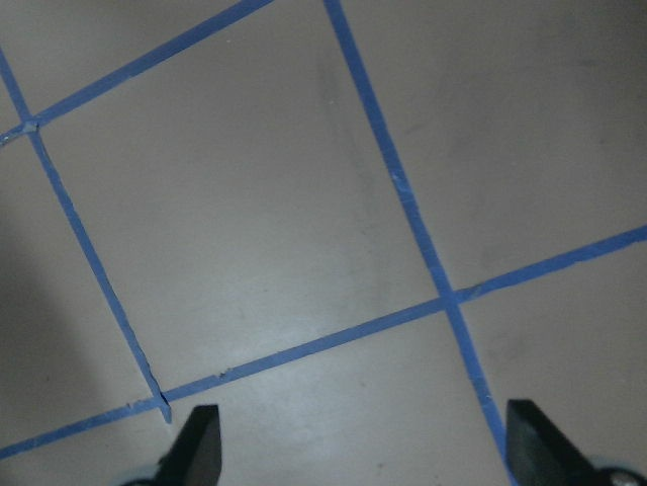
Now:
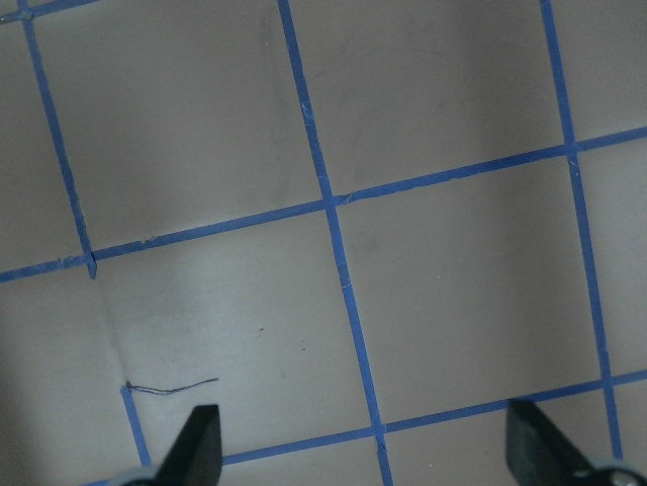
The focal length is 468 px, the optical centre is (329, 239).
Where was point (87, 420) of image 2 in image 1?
out of view
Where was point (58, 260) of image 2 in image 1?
[127, 406]
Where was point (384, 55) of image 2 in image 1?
[504, 82]
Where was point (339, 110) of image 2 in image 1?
[446, 174]
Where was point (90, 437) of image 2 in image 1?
out of view
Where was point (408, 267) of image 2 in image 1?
[577, 374]
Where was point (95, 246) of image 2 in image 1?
[164, 387]
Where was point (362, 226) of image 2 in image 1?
[501, 326]
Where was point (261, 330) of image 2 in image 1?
[381, 467]
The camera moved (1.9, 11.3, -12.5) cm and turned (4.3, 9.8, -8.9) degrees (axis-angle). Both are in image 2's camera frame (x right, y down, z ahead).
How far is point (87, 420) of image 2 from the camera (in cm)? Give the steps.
In image 1: out of view, so can't triangulate
Estimated depth ~ 48.9 cm
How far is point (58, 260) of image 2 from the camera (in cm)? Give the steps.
In image 1: (127, 406)
Lens distortion: small
With the camera's turn undone = (127, 406) rotated by (-4.3, -9.8, 8.9) degrees = (-15, 422)
Parallax in y = 422 - 260 = 162 px
Pixels from centre = 422 - 239 = 183 px
Depth = (focal length * move down - pixels from centre * move ahead) / parallax = (468 * 11.3 - 183 * (-12.5)) / 162 = (5288.4 - (-2287.5)) / 162 = 7575.9 / 162 = 46.8 cm
